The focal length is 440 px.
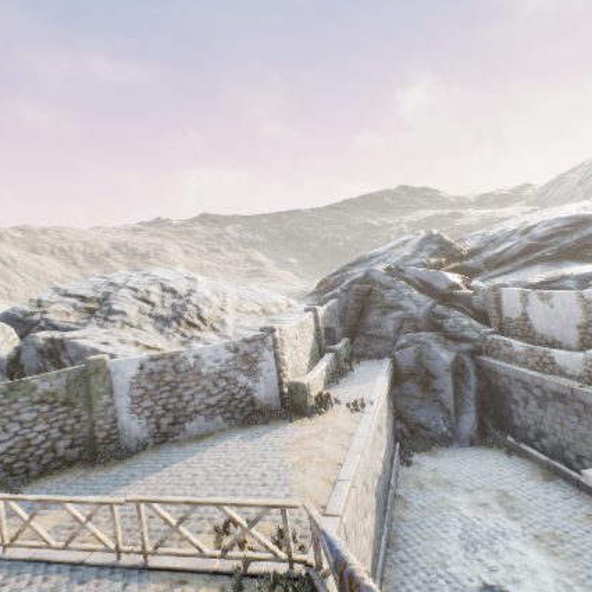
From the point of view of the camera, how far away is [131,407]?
14.8 m

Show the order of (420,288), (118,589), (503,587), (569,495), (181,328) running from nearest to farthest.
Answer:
(118,589)
(503,587)
(569,495)
(181,328)
(420,288)

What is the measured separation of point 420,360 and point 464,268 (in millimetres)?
10697

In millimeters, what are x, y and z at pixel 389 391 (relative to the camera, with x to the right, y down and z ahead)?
(4138, 4190, 19955)

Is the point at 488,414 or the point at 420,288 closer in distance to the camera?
the point at 488,414

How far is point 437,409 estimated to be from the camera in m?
20.3

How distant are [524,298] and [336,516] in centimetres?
1373

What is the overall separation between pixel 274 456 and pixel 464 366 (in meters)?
11.6

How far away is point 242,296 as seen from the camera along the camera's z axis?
98.5 feet

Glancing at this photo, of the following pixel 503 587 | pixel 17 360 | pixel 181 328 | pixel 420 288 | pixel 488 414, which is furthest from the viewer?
pixel 420 288

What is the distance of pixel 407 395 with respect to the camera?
68.4ft

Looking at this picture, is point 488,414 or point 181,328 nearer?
point 488,414

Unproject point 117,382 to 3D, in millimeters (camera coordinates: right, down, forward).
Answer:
(-5840, 2823, 14657)

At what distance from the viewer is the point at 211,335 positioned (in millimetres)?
21810

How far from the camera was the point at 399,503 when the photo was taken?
15671 millimetres

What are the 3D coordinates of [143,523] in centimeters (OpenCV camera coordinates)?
(-288, 428, 862)

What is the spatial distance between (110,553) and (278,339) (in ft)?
28.4

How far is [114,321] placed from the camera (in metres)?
21.2

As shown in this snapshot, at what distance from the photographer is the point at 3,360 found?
17.0 metres

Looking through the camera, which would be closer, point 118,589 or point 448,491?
point 118,589

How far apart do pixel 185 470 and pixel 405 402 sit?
11394 millimetres

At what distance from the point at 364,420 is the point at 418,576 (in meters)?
4.18

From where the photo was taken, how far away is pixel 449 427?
20.0m
